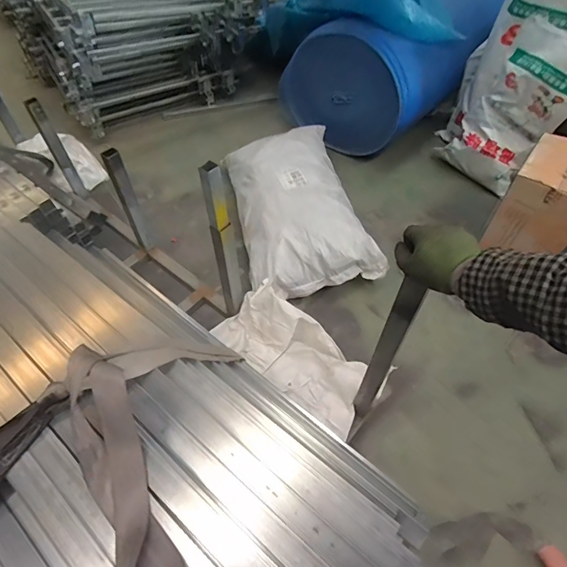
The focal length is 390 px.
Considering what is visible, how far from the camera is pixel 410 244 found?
22.47 inches

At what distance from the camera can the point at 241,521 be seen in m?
0.58

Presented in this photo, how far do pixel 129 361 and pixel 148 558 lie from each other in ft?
1.01

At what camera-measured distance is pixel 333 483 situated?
0.68m

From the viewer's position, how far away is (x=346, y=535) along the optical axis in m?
0.58

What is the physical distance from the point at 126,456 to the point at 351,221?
1115mm

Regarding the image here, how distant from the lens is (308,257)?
140.9 centimetres

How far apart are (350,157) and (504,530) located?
166.7 centimetres

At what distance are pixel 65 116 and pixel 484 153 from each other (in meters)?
2.17

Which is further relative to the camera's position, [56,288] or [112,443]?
[56,288]

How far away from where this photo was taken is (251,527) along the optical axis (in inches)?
22.41

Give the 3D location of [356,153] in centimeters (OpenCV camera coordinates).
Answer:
(37.6, -67.5, 203.0)

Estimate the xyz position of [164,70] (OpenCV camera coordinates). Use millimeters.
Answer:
(-632, -1130, 2082)

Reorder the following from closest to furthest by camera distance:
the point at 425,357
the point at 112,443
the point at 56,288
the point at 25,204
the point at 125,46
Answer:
the point at 112,443
the point at 56,288
the point at 25,204
the point at 425,357
the point at 125,46

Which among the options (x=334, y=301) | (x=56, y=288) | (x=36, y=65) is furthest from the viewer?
(x=36, y=65)

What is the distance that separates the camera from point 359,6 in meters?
1.60

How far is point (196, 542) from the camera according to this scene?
531mm

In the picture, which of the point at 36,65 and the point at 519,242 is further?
the point at 36,65

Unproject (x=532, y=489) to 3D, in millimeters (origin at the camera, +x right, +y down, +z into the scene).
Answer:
(705, 582, 1110)

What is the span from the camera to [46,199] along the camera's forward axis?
118.0 centimetres

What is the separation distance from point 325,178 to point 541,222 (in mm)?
803

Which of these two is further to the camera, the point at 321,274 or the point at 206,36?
the point at 206,36

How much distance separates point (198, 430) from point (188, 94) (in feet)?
6.71
